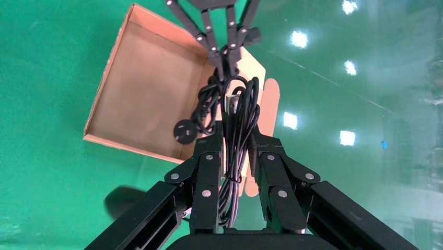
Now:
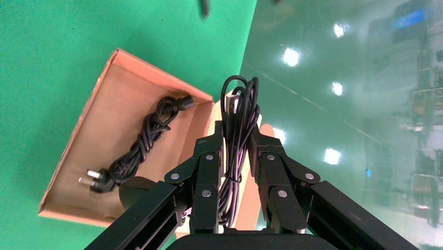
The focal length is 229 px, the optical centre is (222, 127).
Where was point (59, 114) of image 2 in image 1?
[89, 63]
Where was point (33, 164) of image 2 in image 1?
[72, 105]
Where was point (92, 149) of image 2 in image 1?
[118, 94]
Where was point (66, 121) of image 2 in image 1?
[95, 70]
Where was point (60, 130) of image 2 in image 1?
[91, 78]
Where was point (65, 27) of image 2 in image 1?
out of view
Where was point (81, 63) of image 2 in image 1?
[104, 21]
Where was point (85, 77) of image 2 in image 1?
[108, 33]
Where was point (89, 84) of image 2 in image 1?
[112, 39]
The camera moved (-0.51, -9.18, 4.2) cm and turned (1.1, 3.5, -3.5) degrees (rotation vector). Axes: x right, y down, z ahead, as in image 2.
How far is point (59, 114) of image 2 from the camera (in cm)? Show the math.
Match in image 1: (89, 63)
Lens distortion: small
Without the rotation = (89, 63) rotated by (-1.1, -3.5, 3.5) degrees = (75, 57)
Shift in y = 57 - 114 = -57 px
Pixels from centre = 57 - 127 = -70 px
Depth = (focal length · move down - pixels from centre · move ahead) / shift = (229 · (-9.18) - (-70) · 4.2) / (-57) = (-2102.22 - (-294)) / (-57) = -1808.22 / (-57) = 31.7 cm
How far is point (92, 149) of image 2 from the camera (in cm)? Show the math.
Match in image 1: (118, 94)
Lens distortion: small
Without the rotation = (118, 94) rotated by (-1.1, -3.5, 3.5) degrees = (103, 91)
Shift in y = 91 - 149 = -58 px
Pixels from centre = 91 - 127 = -36 px
Depth = (focal length · move down - pixels from centre · move ahead) / shift = (229 · (-9.18) - (-36) · 4.2) / (-58) = (-2102.22 - (-151.2)) / (-58) = -1951.02 / (-58) = 33.6 cm
